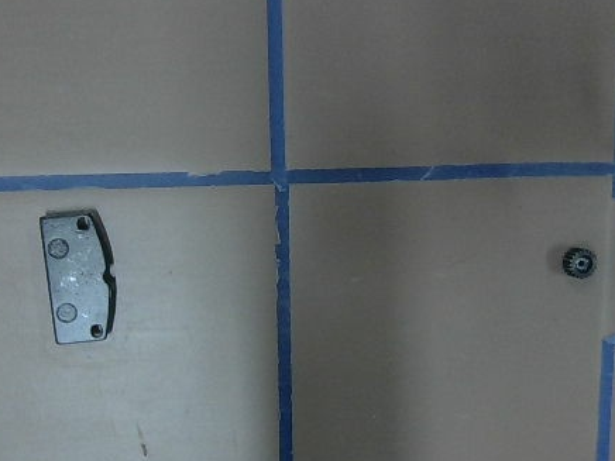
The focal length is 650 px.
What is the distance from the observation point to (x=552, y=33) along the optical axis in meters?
0.467

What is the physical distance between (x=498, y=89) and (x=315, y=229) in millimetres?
159

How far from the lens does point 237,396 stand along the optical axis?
1.525 ft

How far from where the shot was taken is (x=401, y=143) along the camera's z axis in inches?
18.21

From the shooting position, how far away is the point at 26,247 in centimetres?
44.1

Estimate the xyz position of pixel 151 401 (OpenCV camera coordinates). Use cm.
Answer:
(-11.2, 12.3, 45.9)

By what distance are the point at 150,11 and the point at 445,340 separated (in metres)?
0.306

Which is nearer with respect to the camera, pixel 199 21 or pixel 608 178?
pixel 199 21

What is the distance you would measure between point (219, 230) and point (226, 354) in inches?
3.51

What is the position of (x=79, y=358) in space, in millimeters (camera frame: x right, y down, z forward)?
(-161, 91, 451)

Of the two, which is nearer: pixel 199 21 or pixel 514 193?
pixel 199 21

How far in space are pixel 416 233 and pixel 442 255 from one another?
0.025m

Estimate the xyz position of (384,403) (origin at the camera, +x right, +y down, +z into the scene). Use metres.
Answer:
(0.057, 0.128, 0.477)

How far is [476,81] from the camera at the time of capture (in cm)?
46.4

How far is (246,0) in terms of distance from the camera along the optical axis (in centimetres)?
44.4

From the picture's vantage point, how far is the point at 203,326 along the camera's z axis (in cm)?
45.8

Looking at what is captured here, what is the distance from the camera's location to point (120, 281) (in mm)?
449

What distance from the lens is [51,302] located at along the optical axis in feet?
1.429

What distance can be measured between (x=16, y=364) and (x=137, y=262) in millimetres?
112

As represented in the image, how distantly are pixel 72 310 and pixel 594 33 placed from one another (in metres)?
0.406
